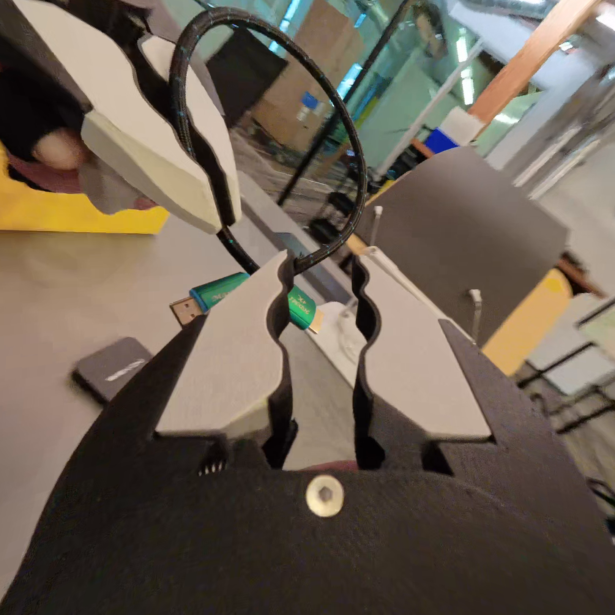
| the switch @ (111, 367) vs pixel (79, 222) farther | Pixel (79, 222). |
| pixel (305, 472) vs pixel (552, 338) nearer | Pixel (305, 472). |
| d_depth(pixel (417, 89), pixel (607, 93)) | 6 feet. |
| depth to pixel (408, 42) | 14 feet. |
